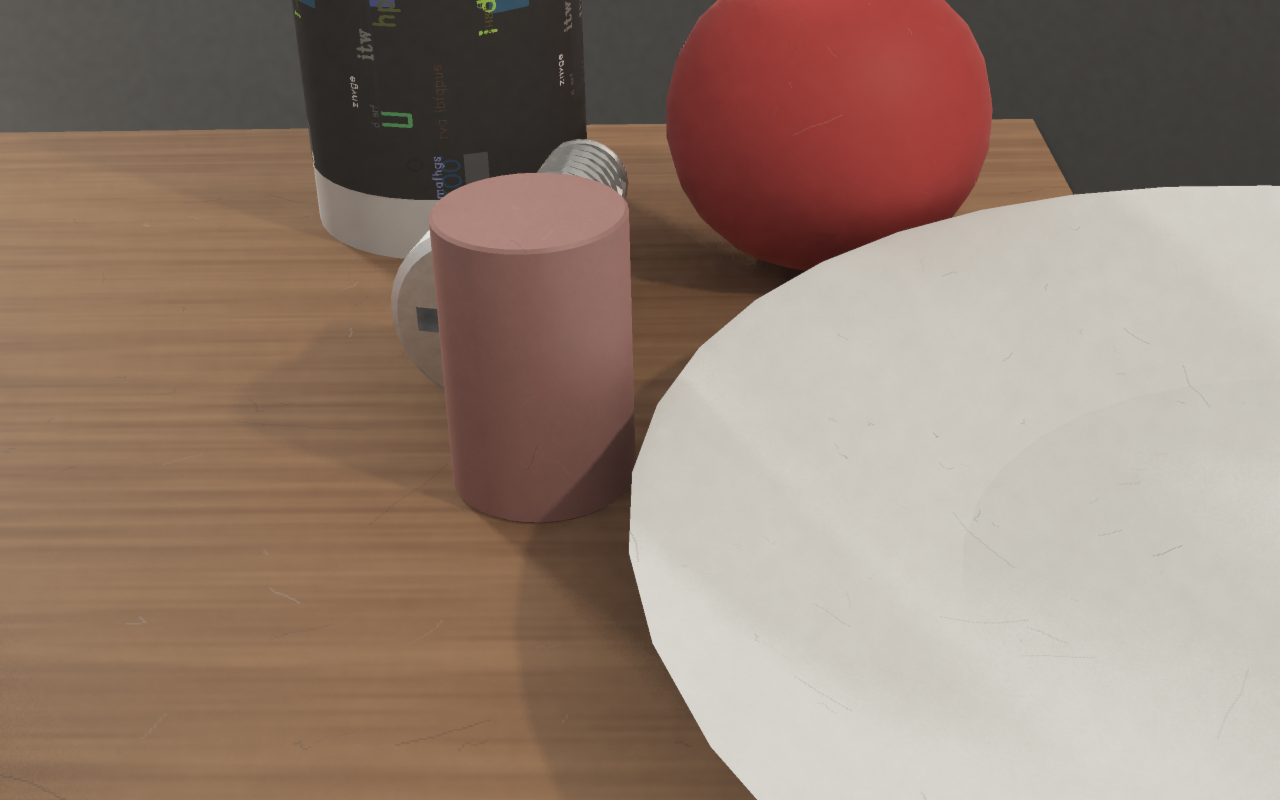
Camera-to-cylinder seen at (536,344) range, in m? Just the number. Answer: 0.264
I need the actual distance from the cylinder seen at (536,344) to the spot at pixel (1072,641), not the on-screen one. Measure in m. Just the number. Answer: 0.095
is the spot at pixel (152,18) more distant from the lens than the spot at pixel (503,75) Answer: yes
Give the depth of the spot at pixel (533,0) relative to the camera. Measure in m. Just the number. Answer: 0.356
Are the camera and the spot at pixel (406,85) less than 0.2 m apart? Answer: no
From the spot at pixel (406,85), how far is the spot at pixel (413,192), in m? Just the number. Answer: 0.025
